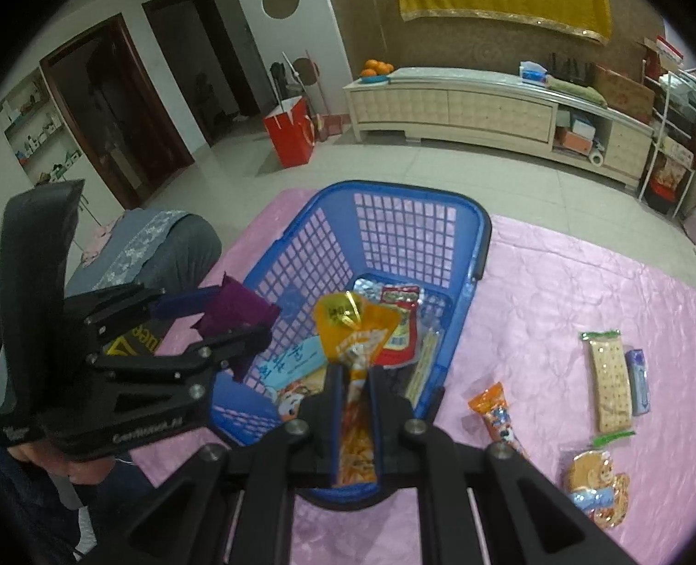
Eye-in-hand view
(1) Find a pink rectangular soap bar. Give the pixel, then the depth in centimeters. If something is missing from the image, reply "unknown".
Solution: unknown
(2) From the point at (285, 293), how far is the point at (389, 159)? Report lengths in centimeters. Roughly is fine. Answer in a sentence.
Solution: In the real scene, the point at (285, 293) and the point at (389, 159) are separated by 133 centimetres, point to point.
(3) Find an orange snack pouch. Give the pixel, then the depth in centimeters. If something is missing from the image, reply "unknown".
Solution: (356, 333), 12 centimetres
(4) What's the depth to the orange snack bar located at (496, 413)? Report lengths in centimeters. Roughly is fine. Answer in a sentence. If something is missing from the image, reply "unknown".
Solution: In camera coordinates, the orange snack bar located at (496, 413) has a depth of 21 centimetres.
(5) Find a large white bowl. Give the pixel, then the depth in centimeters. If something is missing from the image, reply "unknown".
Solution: unknown
